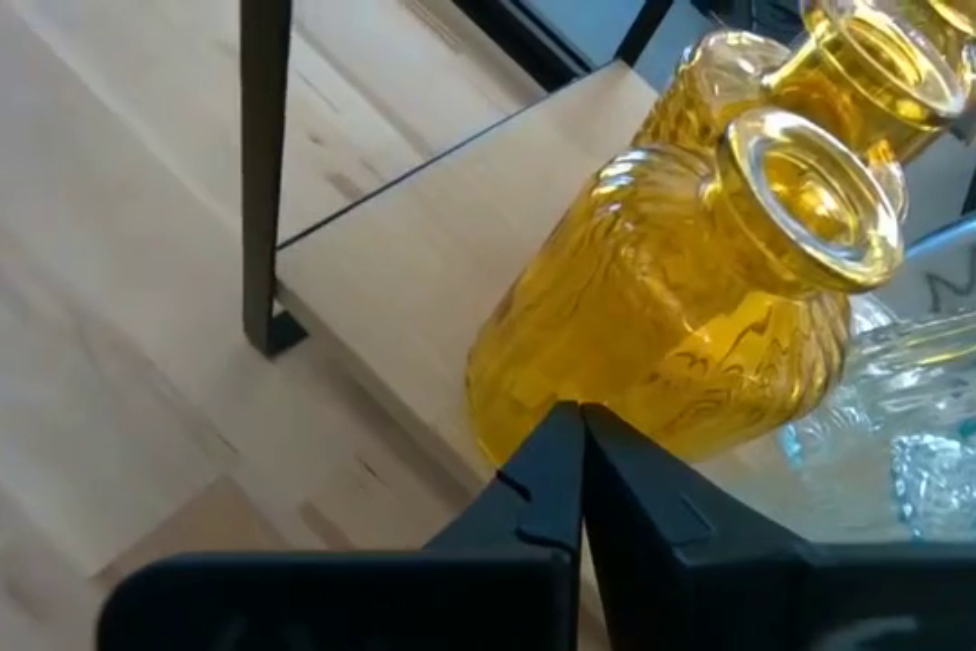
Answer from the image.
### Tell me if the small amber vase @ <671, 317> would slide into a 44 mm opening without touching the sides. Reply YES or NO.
NO.

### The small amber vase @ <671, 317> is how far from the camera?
106 mm.

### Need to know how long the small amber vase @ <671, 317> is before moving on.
102 mm.

